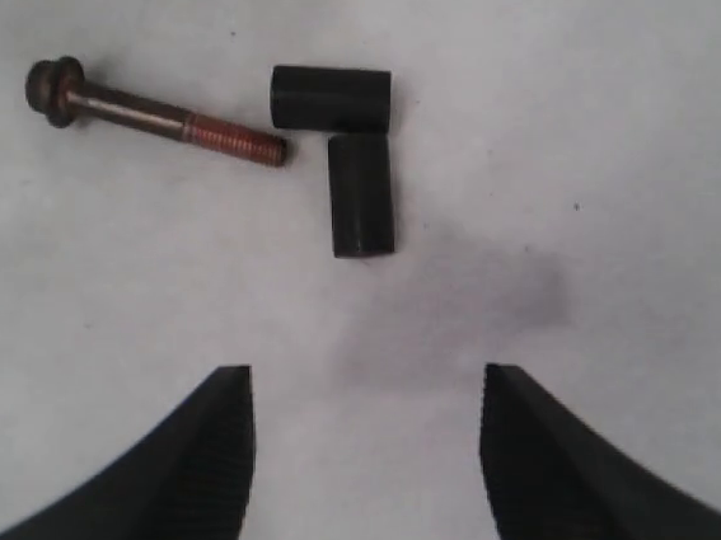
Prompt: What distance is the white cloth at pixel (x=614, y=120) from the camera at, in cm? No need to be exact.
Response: Approximately 18cm.

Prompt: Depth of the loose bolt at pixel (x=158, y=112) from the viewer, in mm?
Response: Approximately 176mm.

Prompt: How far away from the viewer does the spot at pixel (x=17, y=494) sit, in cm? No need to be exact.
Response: Approximately 19cm.

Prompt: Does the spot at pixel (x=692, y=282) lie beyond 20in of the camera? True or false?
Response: False.

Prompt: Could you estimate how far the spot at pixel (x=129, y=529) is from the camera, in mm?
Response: Approximately 68mm.

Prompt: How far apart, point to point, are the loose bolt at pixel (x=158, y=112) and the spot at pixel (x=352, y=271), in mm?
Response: Approximately 71mm.

